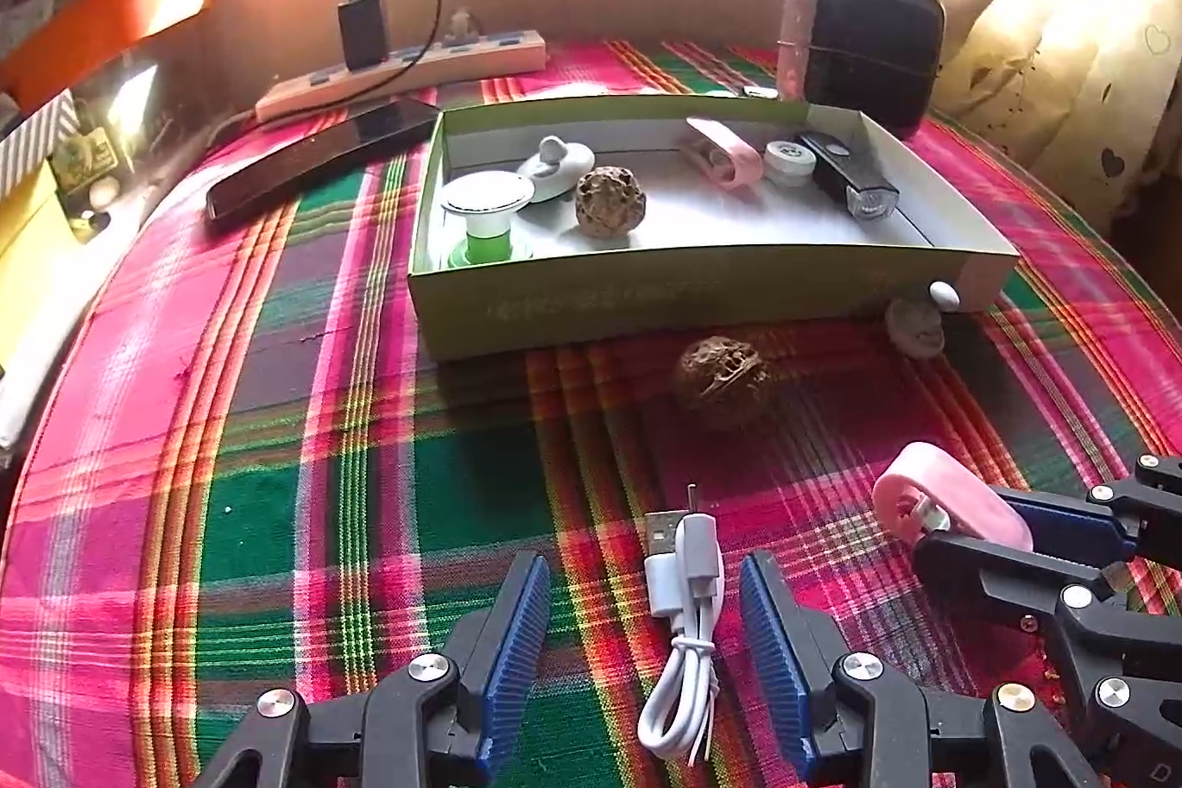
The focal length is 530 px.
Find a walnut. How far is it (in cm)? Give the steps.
Location: (721, 382)
Endpoints: (688, 347), (757, 416)
Apparent span = √((757 − 688)² + (416 − 347)²) = 98 px
Real span ≈ 2.7 cm
Distance from the camera = focal length × real span / apparent span = 530 × 2.7 / 98 = 14.6 cm
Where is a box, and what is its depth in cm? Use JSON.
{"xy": [544, 300], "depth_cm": 15.3}
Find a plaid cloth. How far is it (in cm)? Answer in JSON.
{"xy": [255, 495], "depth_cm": 13.1}
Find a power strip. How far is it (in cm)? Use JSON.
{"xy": [520, 51], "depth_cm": 35.0}
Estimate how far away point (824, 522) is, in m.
0.142
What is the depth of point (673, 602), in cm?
11.8
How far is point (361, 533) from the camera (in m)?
0.130
